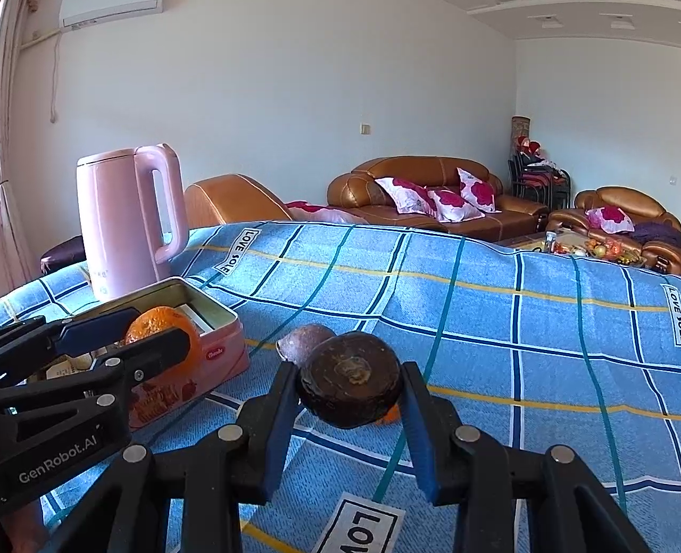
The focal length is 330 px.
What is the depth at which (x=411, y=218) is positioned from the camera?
82.46 inches

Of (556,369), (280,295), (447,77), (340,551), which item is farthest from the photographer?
(447,77)

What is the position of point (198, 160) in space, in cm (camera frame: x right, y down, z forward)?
(-100.9, -83.1, 206.8)

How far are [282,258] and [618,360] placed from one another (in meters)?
0.433

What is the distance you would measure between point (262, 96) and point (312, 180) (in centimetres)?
80.4

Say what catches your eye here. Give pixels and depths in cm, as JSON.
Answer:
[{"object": "dark brown round fruit", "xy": [350, 378], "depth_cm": 10.4}]

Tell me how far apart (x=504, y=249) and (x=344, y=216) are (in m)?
1.254

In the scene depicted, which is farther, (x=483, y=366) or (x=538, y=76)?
(x=538, y=76)

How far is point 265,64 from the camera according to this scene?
2.060 m

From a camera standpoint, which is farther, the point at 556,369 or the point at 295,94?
the point at 295,94

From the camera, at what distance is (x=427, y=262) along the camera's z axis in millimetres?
385

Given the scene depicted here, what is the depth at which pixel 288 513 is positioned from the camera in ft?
0.464

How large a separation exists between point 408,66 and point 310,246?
10.108 ft

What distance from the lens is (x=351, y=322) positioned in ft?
1.089

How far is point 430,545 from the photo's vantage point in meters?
0.120

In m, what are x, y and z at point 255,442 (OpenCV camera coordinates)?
(-0.022, 0.041, 0.072)

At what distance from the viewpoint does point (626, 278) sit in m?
0.287

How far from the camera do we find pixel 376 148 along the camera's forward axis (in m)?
2.771
